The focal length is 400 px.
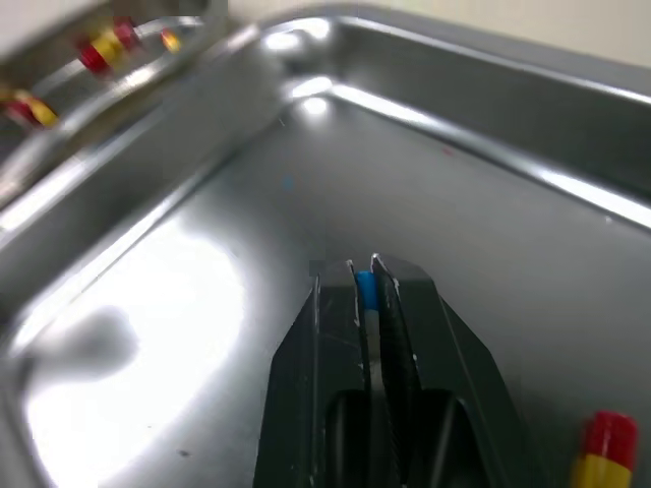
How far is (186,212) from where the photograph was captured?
0.499 feet

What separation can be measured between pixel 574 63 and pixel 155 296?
0.483ft

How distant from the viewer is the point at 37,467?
4.25 inches

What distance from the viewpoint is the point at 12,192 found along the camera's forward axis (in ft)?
0.485

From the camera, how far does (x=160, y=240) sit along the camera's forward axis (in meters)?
0.147

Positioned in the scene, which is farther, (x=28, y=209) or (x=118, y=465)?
(x=28, y=209)

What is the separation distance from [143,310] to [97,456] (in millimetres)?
44

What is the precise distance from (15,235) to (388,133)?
0.439ft

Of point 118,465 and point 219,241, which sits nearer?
point 118,465

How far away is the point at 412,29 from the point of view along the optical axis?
0.138 meters

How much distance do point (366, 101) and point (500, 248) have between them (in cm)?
7.9

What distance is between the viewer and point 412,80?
141 millimetres

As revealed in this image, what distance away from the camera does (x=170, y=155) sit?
0.152m

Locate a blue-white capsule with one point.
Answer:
(364, 294)

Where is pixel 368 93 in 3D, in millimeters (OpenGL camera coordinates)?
(16, 59, -154)

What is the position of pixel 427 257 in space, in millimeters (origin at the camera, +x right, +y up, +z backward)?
(29, -4, -115)

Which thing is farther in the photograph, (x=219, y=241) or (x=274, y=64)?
(x=274, y=64)

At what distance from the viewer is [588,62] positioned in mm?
110
